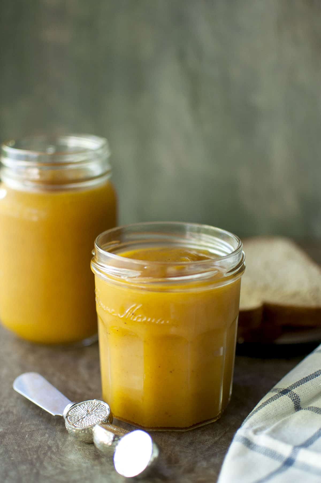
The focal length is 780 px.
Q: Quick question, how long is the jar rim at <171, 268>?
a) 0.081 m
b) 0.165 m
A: a
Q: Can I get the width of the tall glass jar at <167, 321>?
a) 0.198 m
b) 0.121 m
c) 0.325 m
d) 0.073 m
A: d
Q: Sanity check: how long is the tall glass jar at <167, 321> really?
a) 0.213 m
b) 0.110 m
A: b
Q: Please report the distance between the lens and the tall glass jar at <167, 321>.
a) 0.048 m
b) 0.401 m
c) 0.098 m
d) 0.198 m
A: b
